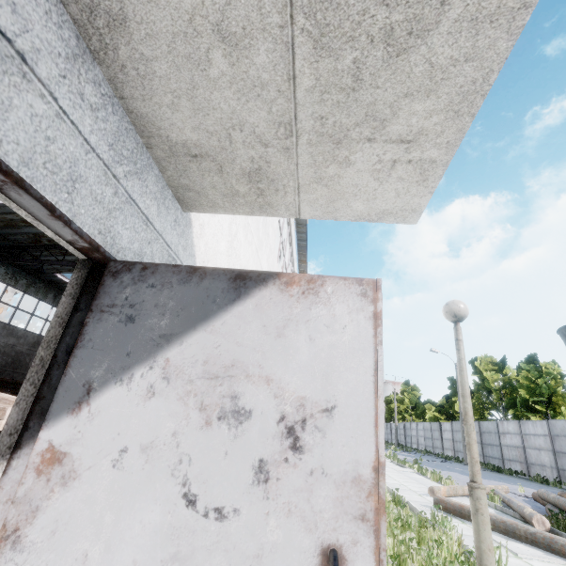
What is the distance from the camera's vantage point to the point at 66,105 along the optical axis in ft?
3.55

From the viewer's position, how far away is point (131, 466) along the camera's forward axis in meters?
0.98

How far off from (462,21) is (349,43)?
345mm

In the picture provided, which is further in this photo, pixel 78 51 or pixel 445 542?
pixel 445 542

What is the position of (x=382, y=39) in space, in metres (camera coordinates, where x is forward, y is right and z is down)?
(1.01, 0.33, -0.81)

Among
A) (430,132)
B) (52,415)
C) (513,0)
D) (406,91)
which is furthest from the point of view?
(430,132)

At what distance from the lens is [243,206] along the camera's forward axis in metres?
1.89

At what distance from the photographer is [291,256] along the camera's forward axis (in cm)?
1057

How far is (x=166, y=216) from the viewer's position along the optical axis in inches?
71.5

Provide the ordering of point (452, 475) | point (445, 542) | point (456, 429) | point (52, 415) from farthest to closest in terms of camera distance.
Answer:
point (456, 429) → point (452, 475) → point (445, 542) → point (52, 415)

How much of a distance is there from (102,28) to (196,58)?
33 cm

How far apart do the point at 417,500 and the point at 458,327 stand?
7.96m

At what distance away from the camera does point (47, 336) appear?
128 cm

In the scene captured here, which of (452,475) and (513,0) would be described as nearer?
(513,0)

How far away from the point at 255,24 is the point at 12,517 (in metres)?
1.77

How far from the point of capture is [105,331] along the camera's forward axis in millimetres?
1194

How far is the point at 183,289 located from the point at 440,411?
50.4 m

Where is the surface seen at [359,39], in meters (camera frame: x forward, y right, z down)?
(1.02, 0.26, -0.82)

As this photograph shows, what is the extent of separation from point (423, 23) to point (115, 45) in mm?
1083

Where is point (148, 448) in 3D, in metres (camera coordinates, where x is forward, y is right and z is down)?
(1.00, -0.45, 0.55)

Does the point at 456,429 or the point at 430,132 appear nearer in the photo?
the point at 430,132

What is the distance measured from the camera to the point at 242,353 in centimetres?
112

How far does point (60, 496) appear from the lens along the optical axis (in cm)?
96
